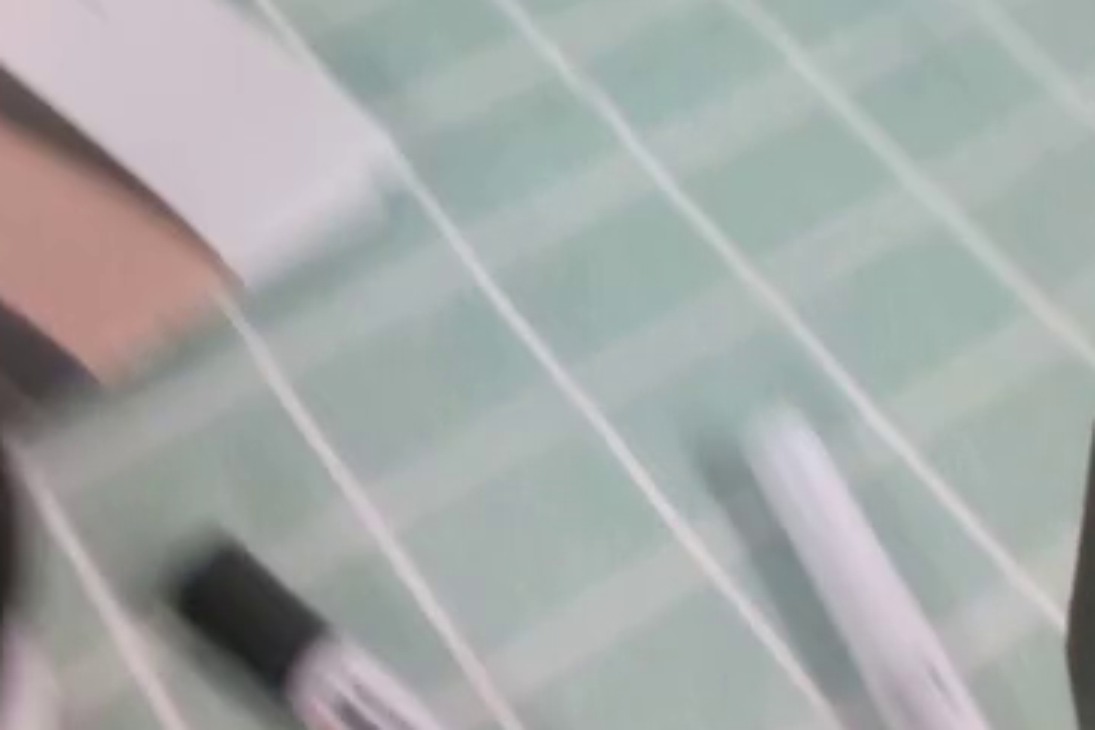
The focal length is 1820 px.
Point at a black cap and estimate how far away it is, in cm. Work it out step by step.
Location: (230, 601)
Opposite edges: (217, 646), (275, 581)
Apparent span = sqrt((275 - 217)^2 + (646 - 581)^2) = 87 px
Actual span: about 1.4 cm
Distance = focal length * actual span / apparent span = 1820 * 1.4 / 87 = 29.3 cm
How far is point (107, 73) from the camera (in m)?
0.391
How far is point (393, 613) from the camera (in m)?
0.327
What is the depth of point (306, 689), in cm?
30.8
